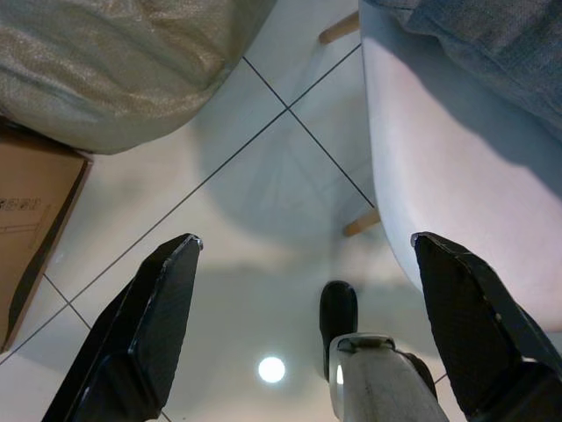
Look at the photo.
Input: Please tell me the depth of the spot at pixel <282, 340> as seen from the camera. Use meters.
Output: Looks like 0.686 m.
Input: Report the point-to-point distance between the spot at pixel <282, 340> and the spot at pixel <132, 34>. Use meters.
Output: My estimate is 0.557 m.
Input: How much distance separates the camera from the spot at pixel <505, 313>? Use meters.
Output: 0.073 m.
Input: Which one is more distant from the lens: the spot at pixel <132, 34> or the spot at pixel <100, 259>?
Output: the spot at pixel <100, 259>
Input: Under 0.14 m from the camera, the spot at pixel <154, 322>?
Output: yep
